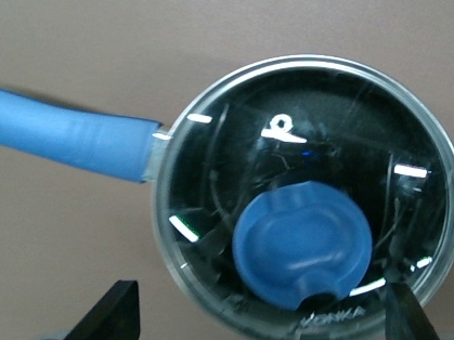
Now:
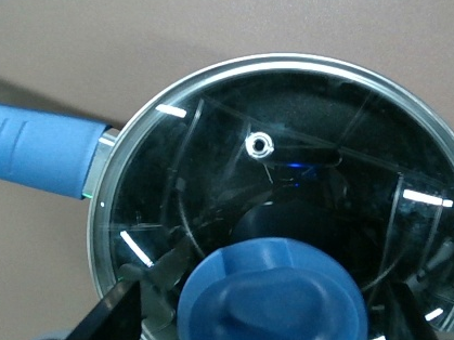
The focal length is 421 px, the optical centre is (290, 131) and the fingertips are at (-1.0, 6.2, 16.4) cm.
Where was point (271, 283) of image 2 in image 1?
[300, 217]
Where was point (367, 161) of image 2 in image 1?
[364, 143]
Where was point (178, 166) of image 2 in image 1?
[210, 159]
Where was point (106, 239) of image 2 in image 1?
[165, 219]
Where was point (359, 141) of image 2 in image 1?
[356, 126]
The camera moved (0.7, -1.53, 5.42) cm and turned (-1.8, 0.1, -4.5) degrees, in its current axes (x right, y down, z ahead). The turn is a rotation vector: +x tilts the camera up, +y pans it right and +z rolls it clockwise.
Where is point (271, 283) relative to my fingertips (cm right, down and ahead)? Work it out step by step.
In image 1: (300, 217)
Lens distortion: small
Without the rotation = (300, 217) rotated by (1.8, -0.1, 4.5) degrees = (293, 204)
Parallax in y = 204 - 283 = -79 px
Pixels from centre = 204 - 131 = 73 px
Depth = (focal length * move down - pixels from centre * move ahead) / parallax = (421 * (-1.53) - 73 * 5.42) / (-79) = (-644.13 - 395.66) / (-79) = -1039.79 / (-79) = 13.2 cm
Right of the camera = (x - centre x) * depth / focal length = (271 - 290) * 13.2 / 421 = -0.6 cm
Down from the camera = (y - centre y) * depth / focal length = (283 - 131) * 13.2 / 421 = 4.8 cm
Offset = (right, down, depth) - fingertips = (-0.6, 4.8, 13.2) - (-1.0, 6.2, 16.4) = (0.4, -1.4, -3.2) cm
Between the fingers? maybe
